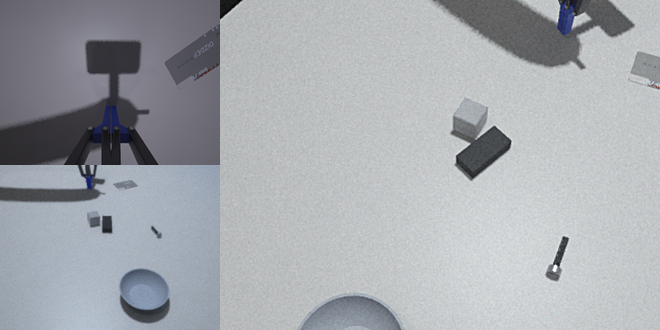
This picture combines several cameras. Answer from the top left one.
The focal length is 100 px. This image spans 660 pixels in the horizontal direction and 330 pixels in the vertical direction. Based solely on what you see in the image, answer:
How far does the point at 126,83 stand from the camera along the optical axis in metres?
0.145

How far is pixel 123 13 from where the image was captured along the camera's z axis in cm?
12.0

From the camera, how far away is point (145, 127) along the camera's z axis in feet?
0.552

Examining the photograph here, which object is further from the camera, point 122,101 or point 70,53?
point 122,101

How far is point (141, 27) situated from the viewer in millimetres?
126

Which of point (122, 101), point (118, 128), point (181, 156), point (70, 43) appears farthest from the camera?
point (181, 156)

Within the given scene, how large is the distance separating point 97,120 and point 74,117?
1.50 inches

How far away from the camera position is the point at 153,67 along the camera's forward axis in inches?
5.54

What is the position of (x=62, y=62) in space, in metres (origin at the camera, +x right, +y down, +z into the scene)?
(-0.065, -0.028, 0.132)

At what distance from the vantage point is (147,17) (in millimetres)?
123

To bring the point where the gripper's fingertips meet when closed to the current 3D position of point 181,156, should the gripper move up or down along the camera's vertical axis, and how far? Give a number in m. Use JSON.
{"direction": "down", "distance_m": 0.107}

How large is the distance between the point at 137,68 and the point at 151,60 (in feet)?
0.075

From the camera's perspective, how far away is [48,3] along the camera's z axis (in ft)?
0.374

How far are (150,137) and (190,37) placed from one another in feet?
0.562

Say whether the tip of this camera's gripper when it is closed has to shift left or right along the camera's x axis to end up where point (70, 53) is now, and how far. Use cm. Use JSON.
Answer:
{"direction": "left", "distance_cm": 5.5}

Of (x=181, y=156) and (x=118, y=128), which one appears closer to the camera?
(x=118, y=128)

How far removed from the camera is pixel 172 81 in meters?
0.148

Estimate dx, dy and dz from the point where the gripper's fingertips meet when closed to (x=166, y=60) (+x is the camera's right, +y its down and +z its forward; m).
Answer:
(0.080, -0.071, -0.008)

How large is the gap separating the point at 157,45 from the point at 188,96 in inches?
3.91

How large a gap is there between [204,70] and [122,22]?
140 millimetres

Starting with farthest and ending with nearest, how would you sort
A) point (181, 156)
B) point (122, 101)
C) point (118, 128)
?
point (181, 156), point (122, 101), point (118, 128)

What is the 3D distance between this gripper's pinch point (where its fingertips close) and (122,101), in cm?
2.2

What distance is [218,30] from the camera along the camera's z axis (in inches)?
5.15

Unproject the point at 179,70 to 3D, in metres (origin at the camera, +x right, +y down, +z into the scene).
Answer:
(0.103, -0.018, 0.143)

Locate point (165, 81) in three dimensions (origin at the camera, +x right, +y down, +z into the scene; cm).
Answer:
(8.5, -0.2, 14.7)

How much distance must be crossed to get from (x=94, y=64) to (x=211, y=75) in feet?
0.586
